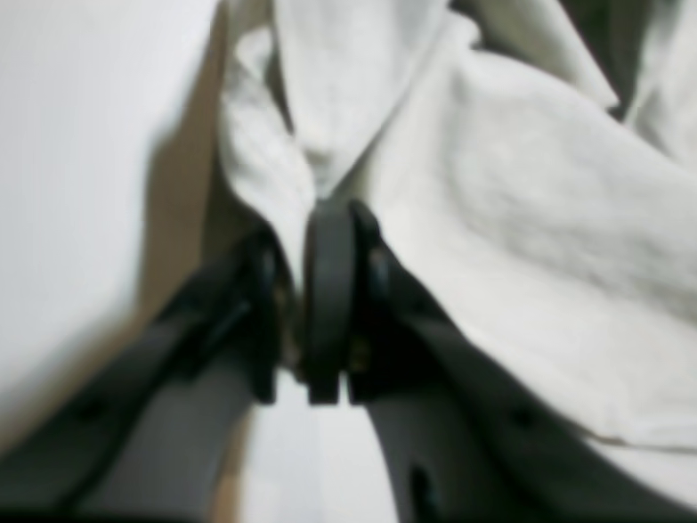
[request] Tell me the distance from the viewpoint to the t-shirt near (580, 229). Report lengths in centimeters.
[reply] 16.4 cm.
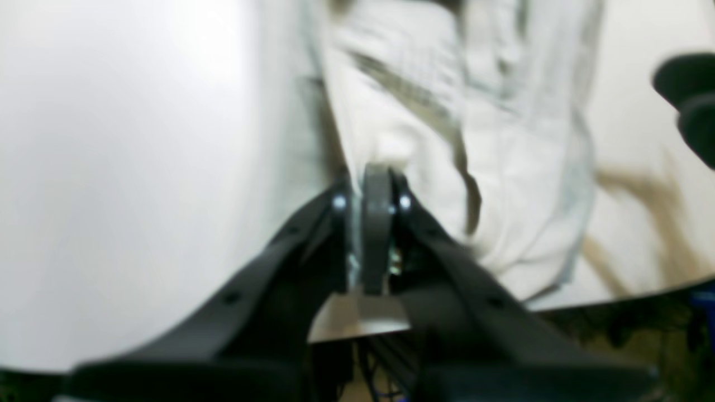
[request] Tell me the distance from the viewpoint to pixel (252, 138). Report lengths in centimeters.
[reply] 14.8 cm.
